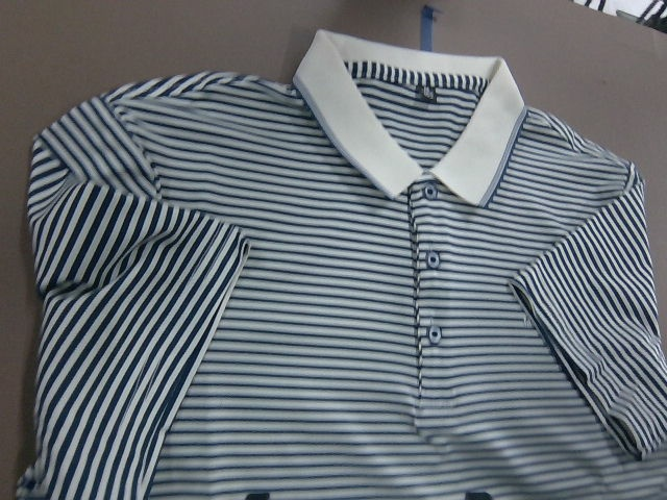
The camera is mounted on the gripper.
Given the surface at (x=142, y=146) and the surface at (x=532, y=64), the farther one from the lens is the surface at (x=532, y=64).
The range from the camera to the surface at (x=616, y=428) is 35.1 centimeters.
In this image, the depth of the surface at (x=424, y=189) is roughly 33.3 centimeters.
The surface at (x=377, y=304) has a depth from the camera of 30.7 centimeters.
Seen from the camera, the surface at (x=619, y=405) lies at a depth of 35.4 centimeters.
The depth of the surface at (x=361, y=85) is 33.5 centimeters.
